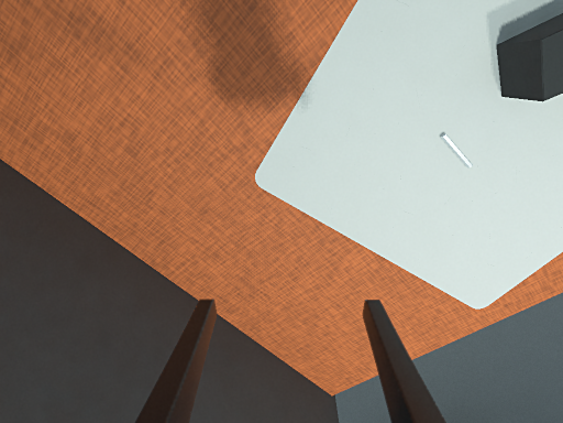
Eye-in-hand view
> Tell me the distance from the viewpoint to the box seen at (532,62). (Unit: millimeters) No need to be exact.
About 226 millimeters.
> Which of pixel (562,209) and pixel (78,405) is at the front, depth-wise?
Pixel (78,405).
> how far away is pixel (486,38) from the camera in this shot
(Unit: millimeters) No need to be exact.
About 255 millimeters.
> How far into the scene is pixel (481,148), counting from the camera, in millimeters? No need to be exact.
About 303 millimeters.
